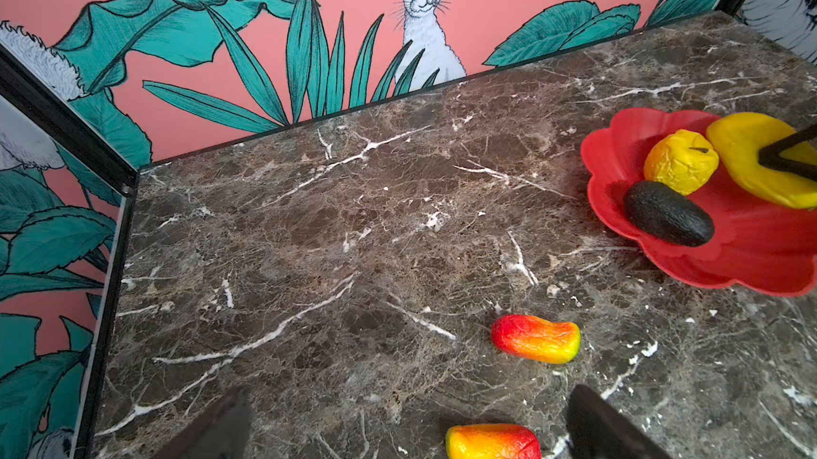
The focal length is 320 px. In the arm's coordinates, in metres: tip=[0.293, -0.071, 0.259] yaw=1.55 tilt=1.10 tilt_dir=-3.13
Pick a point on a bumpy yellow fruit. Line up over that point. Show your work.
Bumpy yellow fruit: pixel (681, 162)
Where the gripper would land: (425, 450)
Error right in the image: about 0.304 m
Error up in the image: about 0.246 m
Image right, in the arm's axes = (cos(yaw), sin(yaw)) = (cos(1.55), sin(1.55)) = (0.021, 1.000)
Image up, in the arm's axes = (-sin(yaw), cos(yaw)) = (-1.000, 0.021)
Move = error right * image right + error up * image up = 0.304 * (0.021, 1.000) + 0.246 * (-1.000, 0.021) = (-0.240, 0.309) m
New position = tip + move = (0.293, -0.071) + (-0.240, 0.309) = (0.053, 0.238) m
Distance to move = sqrt((-0.240)^2 + 0.309^2) = 0.391 m
Already lined up (within 0.02 m)? 0.391 >= 0.02, so no
